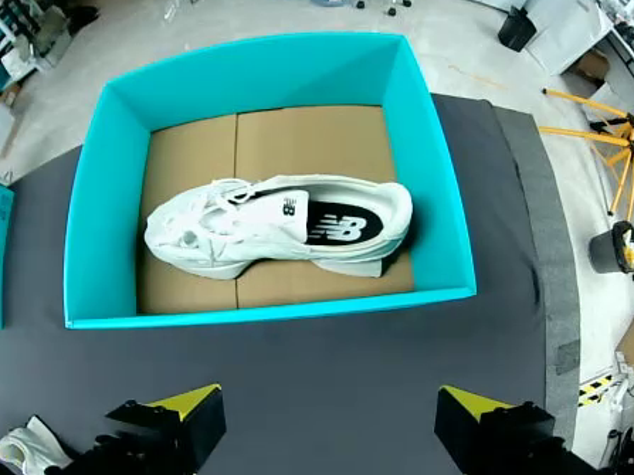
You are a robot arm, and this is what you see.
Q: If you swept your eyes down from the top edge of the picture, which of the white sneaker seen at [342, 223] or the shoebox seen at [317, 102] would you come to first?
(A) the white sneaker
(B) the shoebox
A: (B) the shoebox
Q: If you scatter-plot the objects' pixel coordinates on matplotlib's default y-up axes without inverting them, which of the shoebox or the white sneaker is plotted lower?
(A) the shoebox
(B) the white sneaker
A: (A) the shoebox
